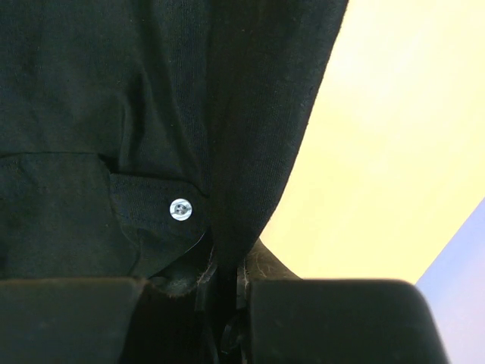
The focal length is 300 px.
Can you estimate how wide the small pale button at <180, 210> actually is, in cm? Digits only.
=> 1.4
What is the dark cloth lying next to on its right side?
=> It is next to a pale yellow surface.
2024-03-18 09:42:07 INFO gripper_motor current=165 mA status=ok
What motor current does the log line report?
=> 165 mA
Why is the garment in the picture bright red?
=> It isn't red; it's very dark, nearly black.
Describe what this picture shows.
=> A close view from above the dark jaws of a gripper shows dark fabric with stitched seams and a button, partly covering a pale yellow surface.
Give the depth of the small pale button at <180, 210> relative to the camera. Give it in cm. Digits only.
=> 18.4
